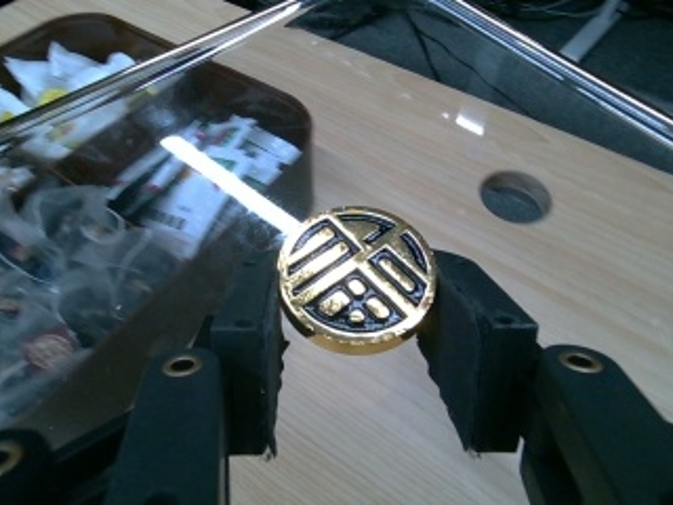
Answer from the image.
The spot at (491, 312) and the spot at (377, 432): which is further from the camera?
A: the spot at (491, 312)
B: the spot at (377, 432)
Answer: B
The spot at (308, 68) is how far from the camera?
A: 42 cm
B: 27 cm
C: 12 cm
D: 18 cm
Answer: A
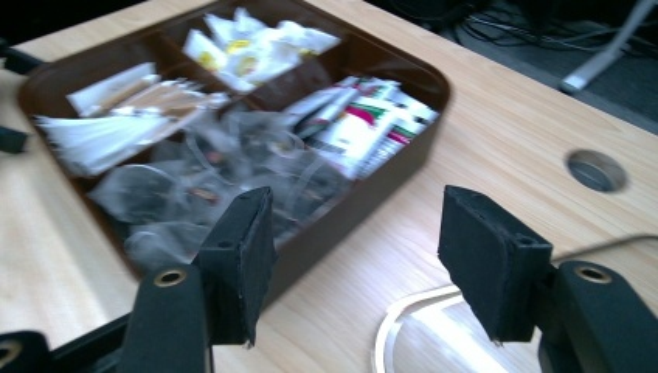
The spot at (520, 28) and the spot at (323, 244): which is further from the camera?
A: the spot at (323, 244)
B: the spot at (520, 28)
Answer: B
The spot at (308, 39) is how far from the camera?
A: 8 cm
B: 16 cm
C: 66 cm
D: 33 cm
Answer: D
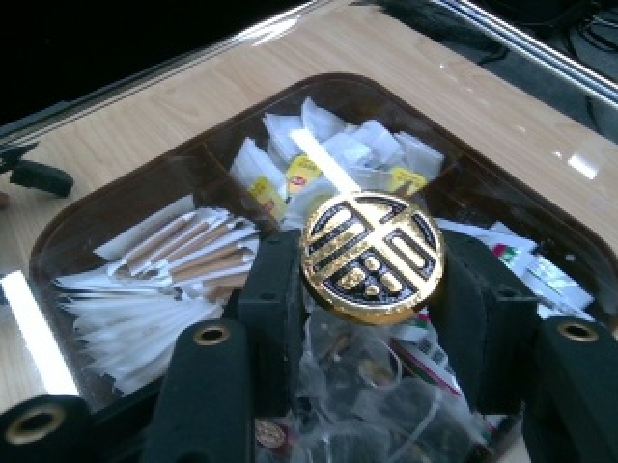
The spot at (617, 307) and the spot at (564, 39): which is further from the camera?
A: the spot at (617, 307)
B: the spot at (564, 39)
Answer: B
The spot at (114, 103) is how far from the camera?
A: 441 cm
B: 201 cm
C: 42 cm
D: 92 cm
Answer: C
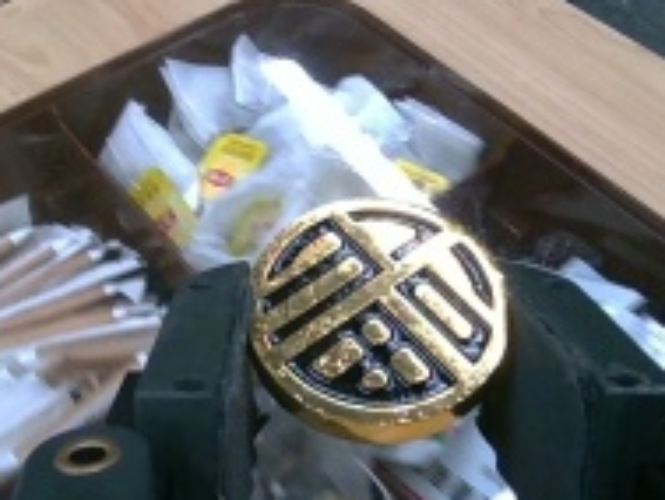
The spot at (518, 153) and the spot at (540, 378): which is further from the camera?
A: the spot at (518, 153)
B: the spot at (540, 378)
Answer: A
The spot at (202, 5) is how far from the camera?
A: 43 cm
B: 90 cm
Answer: A
